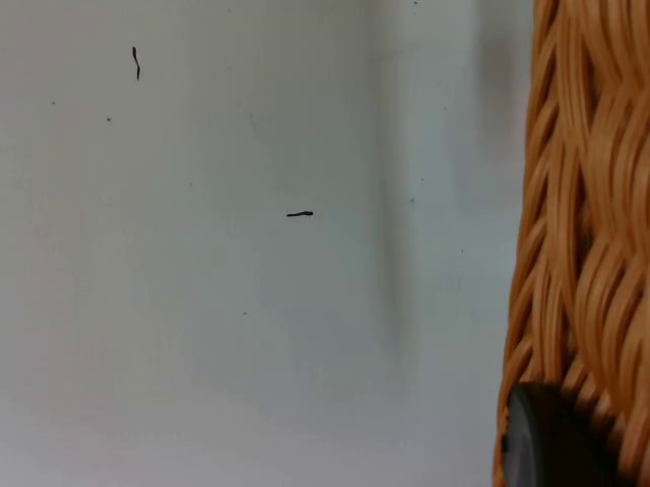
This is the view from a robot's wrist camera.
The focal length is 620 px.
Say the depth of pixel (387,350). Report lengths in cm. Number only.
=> 35.0
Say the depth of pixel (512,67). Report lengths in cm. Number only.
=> 37.0
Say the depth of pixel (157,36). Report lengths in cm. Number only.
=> 27.3
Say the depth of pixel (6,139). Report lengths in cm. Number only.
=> 25.0
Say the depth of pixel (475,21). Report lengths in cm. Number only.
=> 35.4
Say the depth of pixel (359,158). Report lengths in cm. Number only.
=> 32.8
